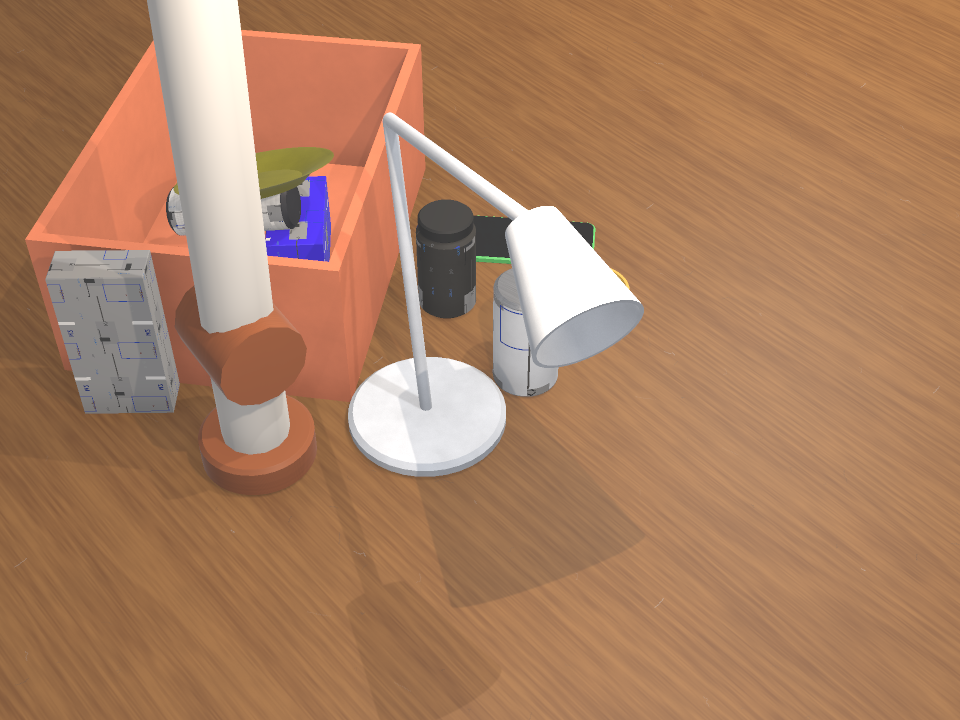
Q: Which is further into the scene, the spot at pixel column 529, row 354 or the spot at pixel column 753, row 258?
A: the spot at pixel column 753, row 258
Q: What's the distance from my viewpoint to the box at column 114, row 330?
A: roughly 1.24 m
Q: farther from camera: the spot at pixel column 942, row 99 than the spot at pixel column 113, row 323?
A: yes
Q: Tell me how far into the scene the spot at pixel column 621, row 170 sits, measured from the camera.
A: roughly 1.61 m
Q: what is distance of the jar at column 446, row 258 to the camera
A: roughly 1.35 m
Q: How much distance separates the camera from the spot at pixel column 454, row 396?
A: roughly 1.31 m
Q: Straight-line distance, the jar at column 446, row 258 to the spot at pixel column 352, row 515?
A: roughly 0.29 m
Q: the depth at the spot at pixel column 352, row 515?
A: roughly 1.22 m
